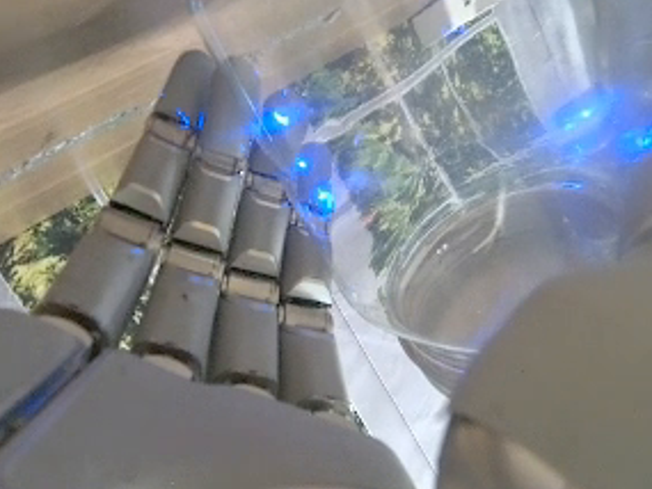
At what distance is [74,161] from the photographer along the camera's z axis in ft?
0.922

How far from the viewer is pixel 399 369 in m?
0.672

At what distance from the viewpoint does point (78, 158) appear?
0.282 meters

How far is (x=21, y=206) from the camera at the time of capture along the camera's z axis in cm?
33.3

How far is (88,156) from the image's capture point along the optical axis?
29.4cm

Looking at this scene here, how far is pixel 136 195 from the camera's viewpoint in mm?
106

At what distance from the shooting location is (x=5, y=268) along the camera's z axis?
1.505ft
